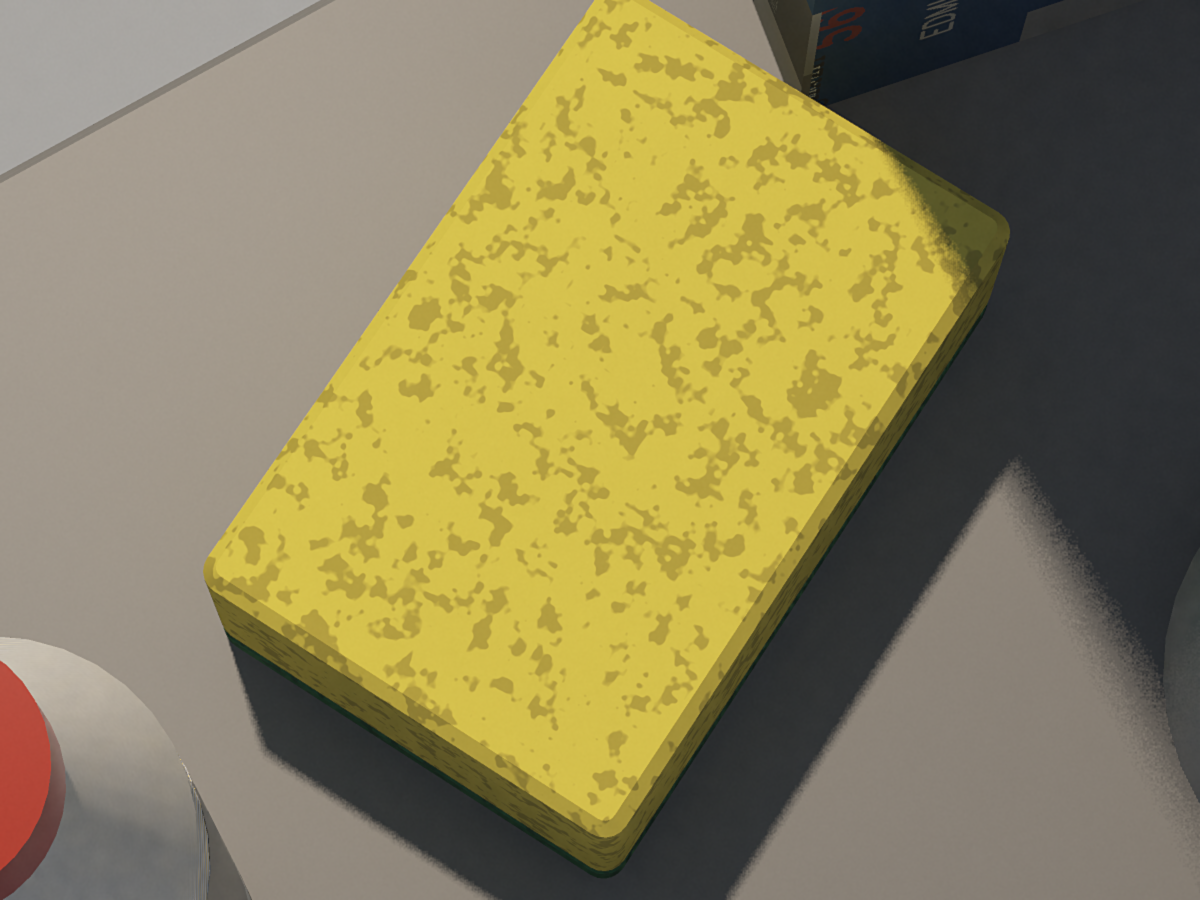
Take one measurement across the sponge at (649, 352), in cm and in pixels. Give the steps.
True span ≈ 11.4 cm
Edges: (393, 746), (814, 101)
Apparent span = √((814 - 393)² + (746 - 101)²) = 770 px
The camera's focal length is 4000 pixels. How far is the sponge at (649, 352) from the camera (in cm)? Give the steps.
Depth = focal length · true span / apparent span = 4000 · 11.4 / 770 = 59.2 cm
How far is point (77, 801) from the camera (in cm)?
45.5
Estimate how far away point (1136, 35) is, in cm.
63.5
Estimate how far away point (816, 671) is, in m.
0.608
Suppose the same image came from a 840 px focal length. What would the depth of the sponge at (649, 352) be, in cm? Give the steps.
Depth = focal length · true span / apparent span = 840 · 11.4 / 770 = 12.4 cm
